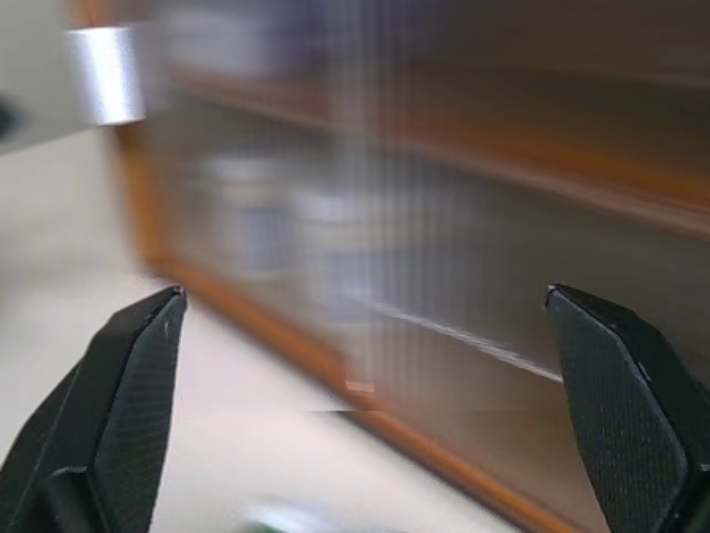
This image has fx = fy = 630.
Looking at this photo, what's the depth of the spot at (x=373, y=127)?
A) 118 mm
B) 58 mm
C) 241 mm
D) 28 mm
C) 241 mm
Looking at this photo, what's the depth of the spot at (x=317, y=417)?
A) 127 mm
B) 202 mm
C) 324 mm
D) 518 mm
C) 324 mm
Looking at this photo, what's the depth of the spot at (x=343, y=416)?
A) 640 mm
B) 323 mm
B) 323 mm
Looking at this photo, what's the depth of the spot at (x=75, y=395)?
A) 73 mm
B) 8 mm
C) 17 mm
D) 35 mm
A) 73 mm
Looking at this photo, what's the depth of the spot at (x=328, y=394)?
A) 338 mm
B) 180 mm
A) 338 mm
